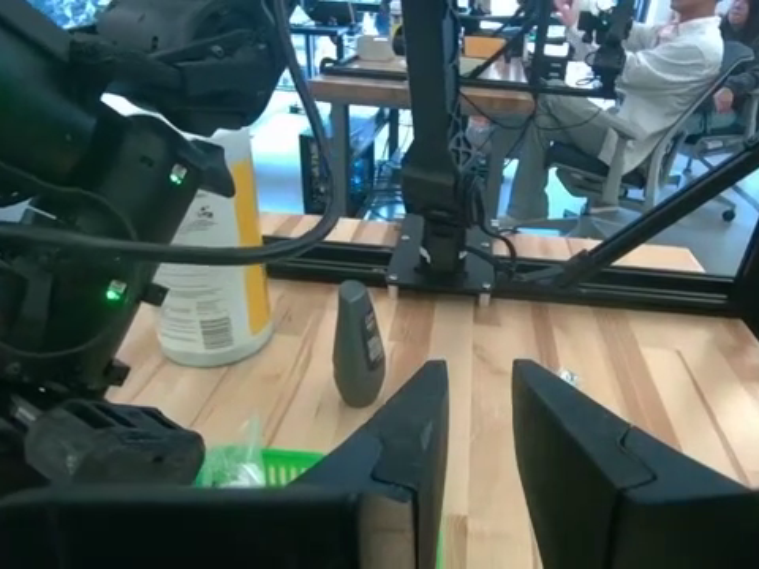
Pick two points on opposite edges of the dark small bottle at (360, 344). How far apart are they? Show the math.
True size ~ 3.8 cm
Edge pixels: (334, 344), (381, 344)
Size in the image = 381 - 334 = 47 px
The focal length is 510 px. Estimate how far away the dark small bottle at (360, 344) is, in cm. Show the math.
Depth = focal length * true size / size in the image = 510 * 3.8 / 47 = 41.2 cm
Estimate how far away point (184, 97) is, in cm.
22.0
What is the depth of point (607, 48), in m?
1.734
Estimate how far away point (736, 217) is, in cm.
313.3
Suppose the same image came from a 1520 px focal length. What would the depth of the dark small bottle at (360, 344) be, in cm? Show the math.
Depth = focal length * true size / size in the image = 1520 * 3.8 / 47 = 122.9 cm
